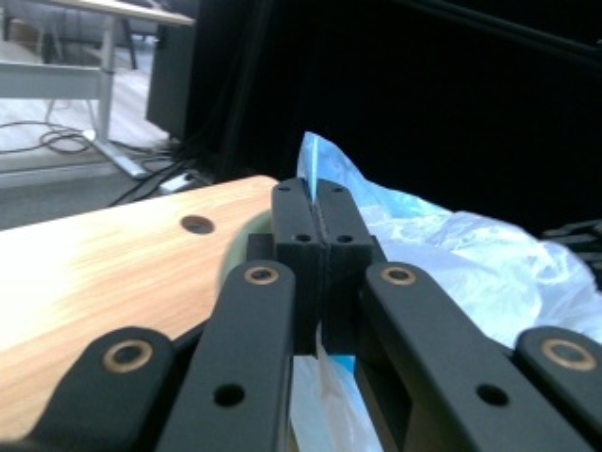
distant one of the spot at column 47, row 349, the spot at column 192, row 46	the spot at column 192, row 46
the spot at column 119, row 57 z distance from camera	353 cm
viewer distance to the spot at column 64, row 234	47 cm
